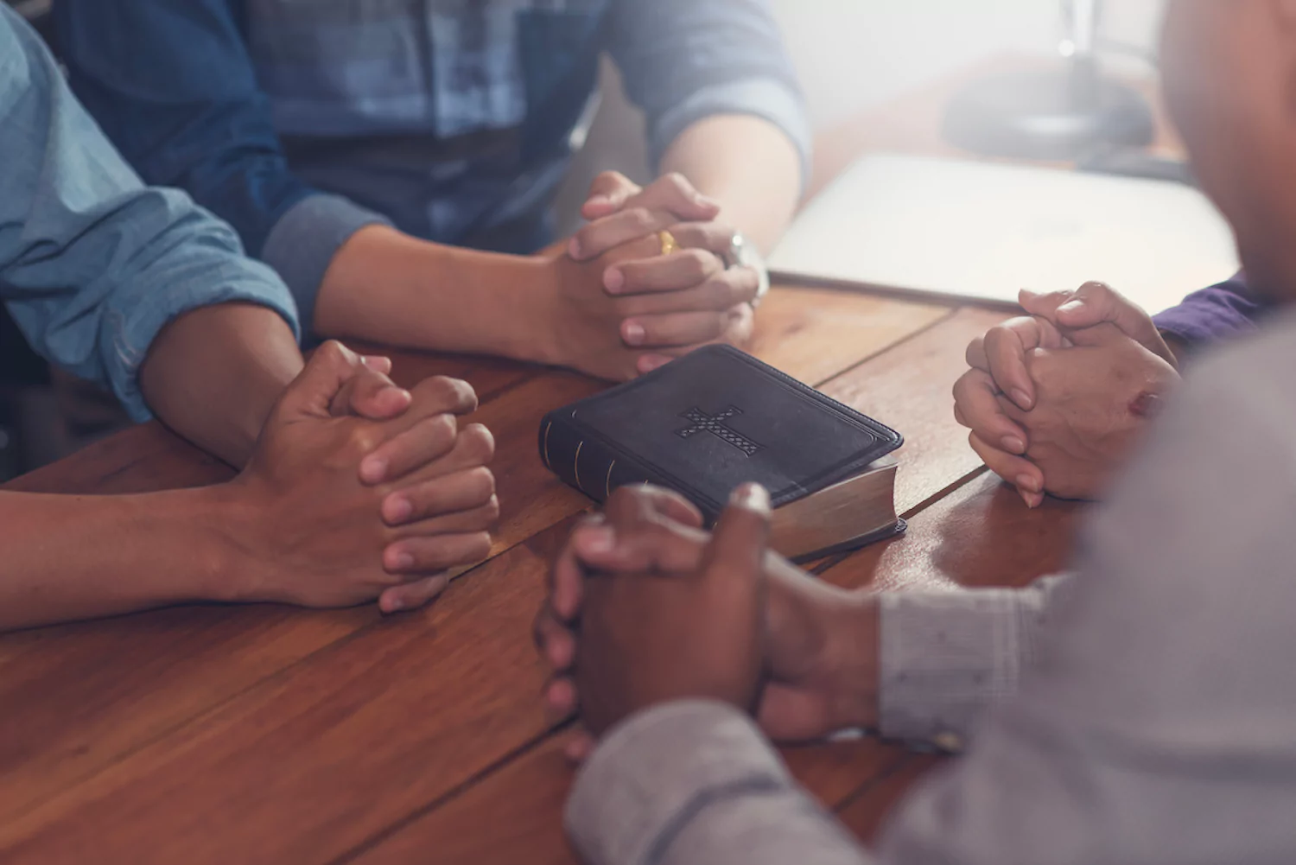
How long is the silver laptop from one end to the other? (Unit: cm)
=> 27.6 centimetres
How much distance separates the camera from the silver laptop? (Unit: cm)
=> 119.3 centimetres
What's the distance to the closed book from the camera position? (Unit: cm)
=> 90.8 centimetres
